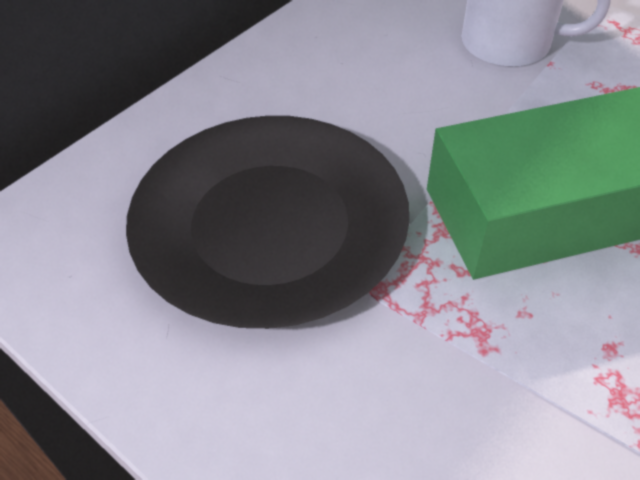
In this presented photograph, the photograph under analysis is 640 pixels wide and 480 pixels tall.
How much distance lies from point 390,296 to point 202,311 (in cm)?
12.0

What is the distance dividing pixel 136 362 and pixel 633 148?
341 mm

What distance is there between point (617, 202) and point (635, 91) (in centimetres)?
9.9

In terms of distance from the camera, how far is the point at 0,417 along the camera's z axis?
1.266m

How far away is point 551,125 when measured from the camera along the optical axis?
0.462 m

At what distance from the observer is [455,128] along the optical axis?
462 mm

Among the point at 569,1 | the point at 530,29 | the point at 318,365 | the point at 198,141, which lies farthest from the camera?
the point at 569,1

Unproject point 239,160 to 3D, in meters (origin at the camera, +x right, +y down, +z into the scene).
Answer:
(-0.060, -0.060, 0.522)

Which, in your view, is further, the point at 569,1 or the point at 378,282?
the point at 569,1

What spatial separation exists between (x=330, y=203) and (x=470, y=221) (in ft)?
0.348

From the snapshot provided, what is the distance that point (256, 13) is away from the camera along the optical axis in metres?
0.699

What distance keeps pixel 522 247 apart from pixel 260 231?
0.175 metres

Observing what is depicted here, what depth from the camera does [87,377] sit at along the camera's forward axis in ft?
1.377

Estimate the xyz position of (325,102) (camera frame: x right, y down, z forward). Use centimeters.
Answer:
(0.5, -11.4, 57.7)

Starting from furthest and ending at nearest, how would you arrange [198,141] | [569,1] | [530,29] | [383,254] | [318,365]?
[569,1] → [530,29] → [198,141] → [383,254] → [318,365]

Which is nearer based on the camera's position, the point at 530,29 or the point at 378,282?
the point at 378,282

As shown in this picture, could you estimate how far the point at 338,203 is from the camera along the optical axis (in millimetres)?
497

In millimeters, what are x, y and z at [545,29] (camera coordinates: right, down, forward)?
(187, -175, 579)

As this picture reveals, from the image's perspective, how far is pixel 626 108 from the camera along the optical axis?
47.2 centimetres

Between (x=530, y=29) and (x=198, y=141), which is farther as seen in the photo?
(x=530, y=29)

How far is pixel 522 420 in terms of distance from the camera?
0.398m

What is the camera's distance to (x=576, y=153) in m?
0.445

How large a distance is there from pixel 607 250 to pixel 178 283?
0.940ft
